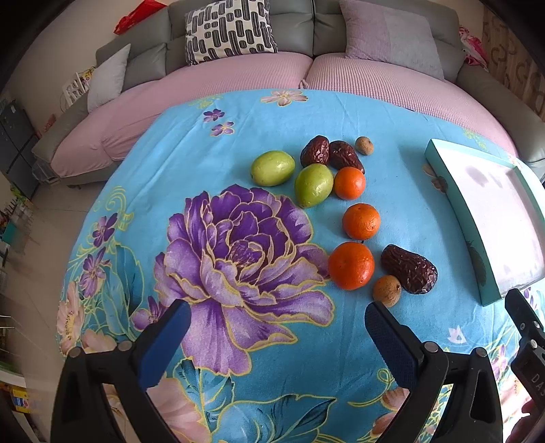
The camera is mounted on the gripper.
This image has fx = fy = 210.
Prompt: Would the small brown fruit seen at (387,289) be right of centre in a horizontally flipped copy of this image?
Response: no

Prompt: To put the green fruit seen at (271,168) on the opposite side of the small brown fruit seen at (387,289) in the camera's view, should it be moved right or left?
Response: right

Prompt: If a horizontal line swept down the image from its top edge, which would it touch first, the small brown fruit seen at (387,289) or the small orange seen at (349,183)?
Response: the small orange

